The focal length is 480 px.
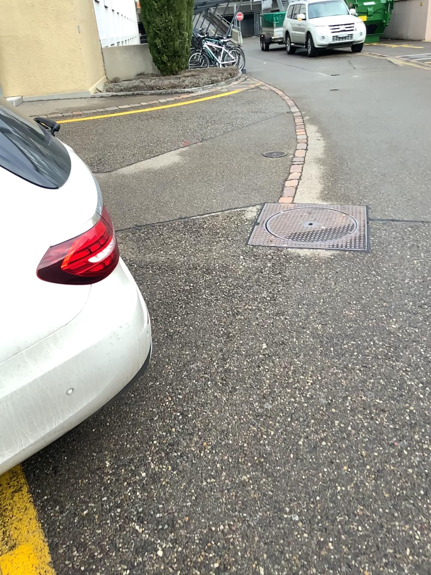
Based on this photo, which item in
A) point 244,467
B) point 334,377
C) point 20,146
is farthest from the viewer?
point 334,377

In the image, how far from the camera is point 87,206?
57.6 inches

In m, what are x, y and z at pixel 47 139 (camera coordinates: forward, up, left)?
(1.68, 0.50, 0.59)

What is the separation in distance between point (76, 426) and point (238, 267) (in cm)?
149

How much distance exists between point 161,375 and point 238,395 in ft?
1.26

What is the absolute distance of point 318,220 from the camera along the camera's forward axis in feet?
12.0

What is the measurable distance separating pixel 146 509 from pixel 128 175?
3.62 meters

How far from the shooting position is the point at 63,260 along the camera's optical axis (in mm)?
1358

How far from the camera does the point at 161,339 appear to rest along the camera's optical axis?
8.06 ft

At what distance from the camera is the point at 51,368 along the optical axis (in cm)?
140

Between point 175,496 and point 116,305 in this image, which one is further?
point 175,496

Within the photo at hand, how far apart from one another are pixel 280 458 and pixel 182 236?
208 cm

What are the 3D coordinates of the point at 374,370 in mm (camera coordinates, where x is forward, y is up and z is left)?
(2158, -404, -726)

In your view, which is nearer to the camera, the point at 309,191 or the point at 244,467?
the point at 244,467

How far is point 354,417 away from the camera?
6.32ft

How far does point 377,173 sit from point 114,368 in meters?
3.75

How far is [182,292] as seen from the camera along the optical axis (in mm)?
2842

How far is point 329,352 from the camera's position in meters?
2.30

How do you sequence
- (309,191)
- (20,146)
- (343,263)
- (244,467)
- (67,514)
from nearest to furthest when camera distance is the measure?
(20,146), (67,514), (244,467), (343,263), (309,191)

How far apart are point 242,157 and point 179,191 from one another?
40.4 inches

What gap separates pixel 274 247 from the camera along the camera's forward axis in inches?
131

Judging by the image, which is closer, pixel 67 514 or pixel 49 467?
pixel 67 514

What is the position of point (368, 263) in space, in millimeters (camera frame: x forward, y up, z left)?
(3053, 118, -984)
